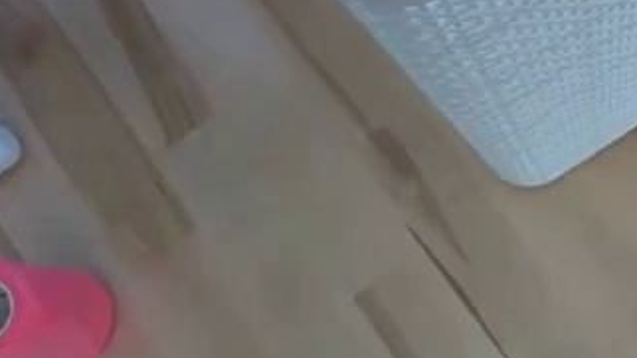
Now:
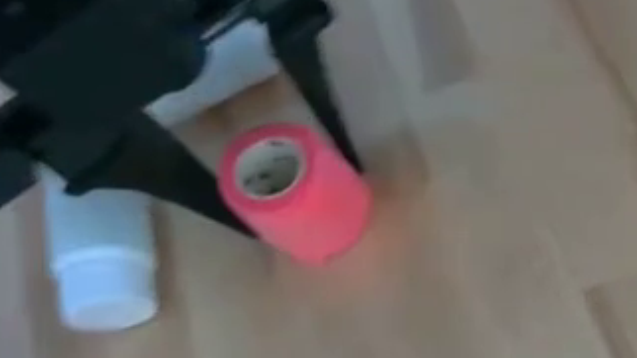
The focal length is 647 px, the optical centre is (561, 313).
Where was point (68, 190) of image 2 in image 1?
out of view
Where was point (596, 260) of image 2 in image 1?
[356, 266]
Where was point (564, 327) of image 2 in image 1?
[343, 332]
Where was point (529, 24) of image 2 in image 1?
[245, 52]
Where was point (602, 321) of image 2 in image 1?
[373, 319]
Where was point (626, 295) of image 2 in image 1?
[388, 291]
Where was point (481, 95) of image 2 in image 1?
[218, 134]
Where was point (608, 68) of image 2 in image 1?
[327, 80]
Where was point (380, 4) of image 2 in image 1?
[98, 61]
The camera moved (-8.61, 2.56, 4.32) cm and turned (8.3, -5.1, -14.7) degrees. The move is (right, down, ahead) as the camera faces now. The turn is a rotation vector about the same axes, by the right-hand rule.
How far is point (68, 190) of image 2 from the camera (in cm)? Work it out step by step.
Match in image 1: out of view, so can't triangulate
Estimated depth ≈ 23.3 cm
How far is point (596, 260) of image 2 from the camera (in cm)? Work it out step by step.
Match in image 1: (356, 266)
Lens distortion: small
Without the rotation = (356, 266) rotated by (-8.3, 5.1, 14.7) degrees = (424, 317)
Parallax in x = 424 - 596 = -172 px
Pixels from centre = 424 - 561 = -137 px
Depth = (focal length · move right - pixels from centre · move ahead) / parallax = (647 · (-8.61) - (-137) · 4.32) / (-172) = (-5570.67 - (-591.84)) / (-172) = -4978.83 / (-172) = 28.9 cm
